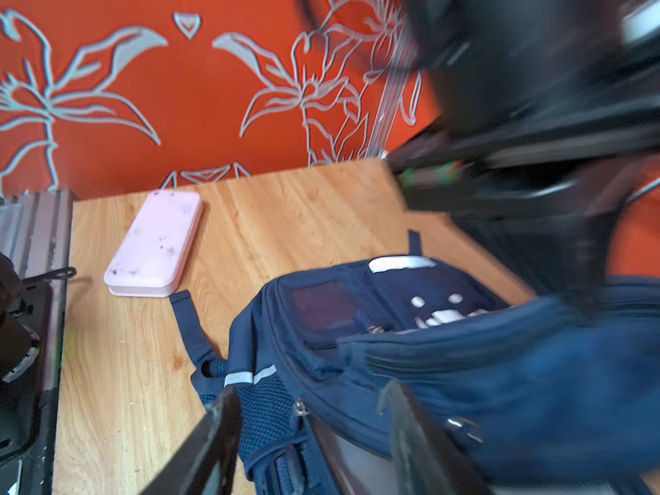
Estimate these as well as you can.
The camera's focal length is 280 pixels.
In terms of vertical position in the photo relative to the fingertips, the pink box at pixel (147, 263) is further up.
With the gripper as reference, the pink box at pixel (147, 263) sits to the left.
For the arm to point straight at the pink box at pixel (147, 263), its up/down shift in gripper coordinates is 4.7 inches down.
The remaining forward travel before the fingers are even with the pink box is 10.9 inches.
